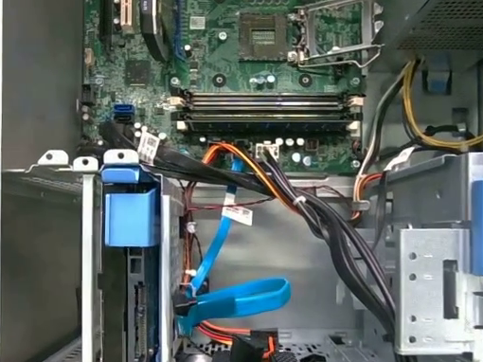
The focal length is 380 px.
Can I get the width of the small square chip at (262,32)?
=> Probably around 40 mm.
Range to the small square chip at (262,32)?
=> Close to 325 mm.
